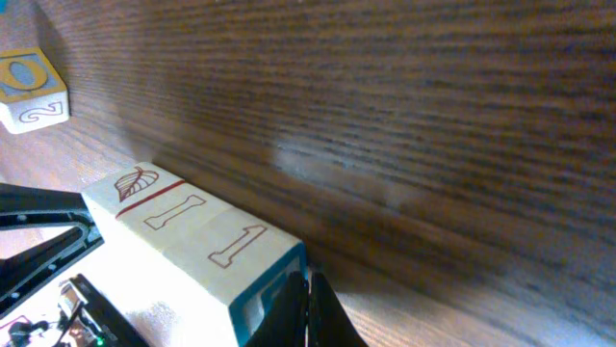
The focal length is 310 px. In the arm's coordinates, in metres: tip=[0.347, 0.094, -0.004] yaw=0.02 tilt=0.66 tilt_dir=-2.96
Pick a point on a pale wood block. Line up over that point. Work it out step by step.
Pale wood block: pixel (171, 226)
Spot straight below the gripper: (304, 287)
Error right in the image: about -0.044 m
Error up in the image: about 0.011 m
Image right, in the arm's axes = (cos(yaw), sin(yaw)) = (cos(0.02), sin(0.02)) = (1.000, 0.020)
Image up, in the arm's axes = (-sin(yaw), cos(yaw)) = (-0.020, 1.000)
Move = error right * image right + error up * image up = -0.044 * (1.000, 0.020) + 0.011 * (-0.020, 1.000) = (-0.044, 0.010) m
Target = tip + move = (0.347, 0.094) + (-0.044, 0.010) = (0.303, 0.104) m
Length of the move = sqrt((-0.044)^2 + 0.010^2) = 0.045 m
Already lined up (within 0.02 m)? 0.045 >= 0.02, so no
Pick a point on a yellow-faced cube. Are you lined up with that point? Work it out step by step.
Yellow-faced cube: pixel (33, 87)
Spot straight below the gripper: (304, 287)
Error right in the image: about -0.175 m
Error up in the image: about 0.034 m
Image right, in the arm's axes = (cos(yaw), sin(yaw)) = (cos(0.02), sin(0.02)) = (1.000, 0.020)
Image up, in the arm's axes = (-sin(yaw), cos(yaw)) = (-0.020, 1.000)
Move = error right * image right + error up * image up = -0.175 * (1.000, 0.020) + 0.034 * (-0.020, 1.000) = (-0.176, 0.031) m
Target = tip + move = (0.347, 0.094) + (-0.176, 0.031) = (0.171, 0.125) m
Length of the move = sqrt((-0.176)^2 + 0.031^2) = 0.179 m
Lined up (within 0.02 m)? 0.179 >= 0.02, so no
